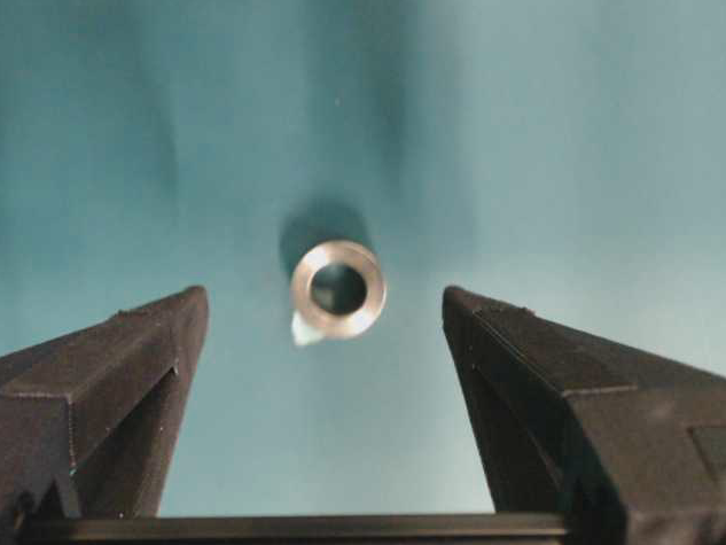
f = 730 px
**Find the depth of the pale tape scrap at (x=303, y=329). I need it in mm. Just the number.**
192

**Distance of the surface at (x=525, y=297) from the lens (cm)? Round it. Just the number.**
19

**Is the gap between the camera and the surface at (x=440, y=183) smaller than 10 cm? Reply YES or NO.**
NO

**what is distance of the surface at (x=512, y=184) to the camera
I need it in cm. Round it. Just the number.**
19

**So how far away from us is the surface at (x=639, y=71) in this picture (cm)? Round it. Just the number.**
18

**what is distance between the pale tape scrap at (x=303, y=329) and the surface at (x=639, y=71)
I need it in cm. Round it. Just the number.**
11

